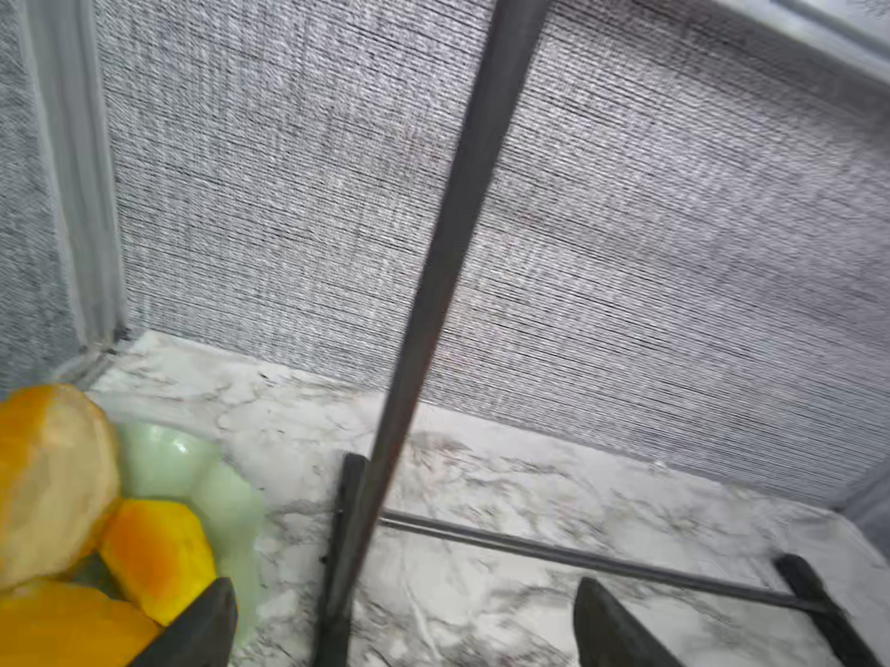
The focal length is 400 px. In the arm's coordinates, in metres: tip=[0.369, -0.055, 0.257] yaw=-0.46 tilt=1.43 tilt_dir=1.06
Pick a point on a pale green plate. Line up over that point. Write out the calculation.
Pale green plate: pixel (181, 461)
Going straight down, the gripper lands: below the image
Gap right in the image ≈ -0.121 m
Gap up in the image ≈ 0.179 m
Image right, in the arm's axes = (cos(yaw), sin(yaw)) = (cos(-0.46), sin(-0.46)) = (0.896, -0.444)
Image up, in the arm's axes = (-sin(yaw), cos(yaw)) = (0.444, 0.896)
Move = gap right × image right + gap up × image up = -0.121 × (0.896, -0.444) + 0.179 × (0.444, 0.896) = (-0.029, 0.214) m
Goal = tip + move = (0.369, -0.055) + (-0.029, 0.214) = (0.340, 0.159) m
Length of the move = √((-0.029)² + 0.214²) = 0.216 m
Already lined up (within 0.02 m)? 0.216 ≥ 0.02, so no
